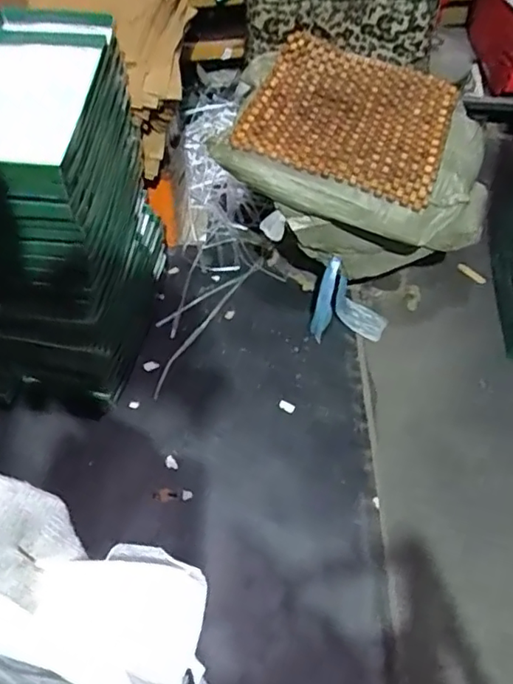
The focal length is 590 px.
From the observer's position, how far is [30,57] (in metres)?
0.99

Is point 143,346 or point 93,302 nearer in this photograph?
point 93,302

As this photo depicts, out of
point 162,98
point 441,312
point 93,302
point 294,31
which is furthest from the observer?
point 441,312

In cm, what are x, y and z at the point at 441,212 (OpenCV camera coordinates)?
(37.9, -26.6, 121.5)

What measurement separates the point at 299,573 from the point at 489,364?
0.66 m

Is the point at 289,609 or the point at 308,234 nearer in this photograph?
the point at 289,609

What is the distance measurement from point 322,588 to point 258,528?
16.5 cm

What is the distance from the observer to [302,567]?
1146mm

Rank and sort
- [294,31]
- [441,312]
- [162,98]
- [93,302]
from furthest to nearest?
[441,312], [294,31], [162,98], [93,302]

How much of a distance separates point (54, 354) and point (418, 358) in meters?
0.84

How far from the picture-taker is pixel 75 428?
1333mm

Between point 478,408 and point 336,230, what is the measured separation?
1.706 ft

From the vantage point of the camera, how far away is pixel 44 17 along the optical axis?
3.372 ft

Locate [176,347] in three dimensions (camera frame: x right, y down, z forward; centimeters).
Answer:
(-19.8, 1.4, 145.2)

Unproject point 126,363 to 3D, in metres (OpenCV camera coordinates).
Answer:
(-0.312, 0.052, 1.400)

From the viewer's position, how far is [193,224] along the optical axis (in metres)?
1.67

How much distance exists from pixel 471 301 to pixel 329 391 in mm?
454

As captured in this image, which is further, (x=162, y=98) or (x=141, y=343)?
(x=141, y=343)

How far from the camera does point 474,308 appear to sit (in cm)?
150.9

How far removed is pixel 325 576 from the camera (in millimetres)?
1137

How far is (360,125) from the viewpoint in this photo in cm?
129.2

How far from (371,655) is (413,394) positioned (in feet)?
1.84

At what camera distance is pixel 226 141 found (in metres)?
1.27
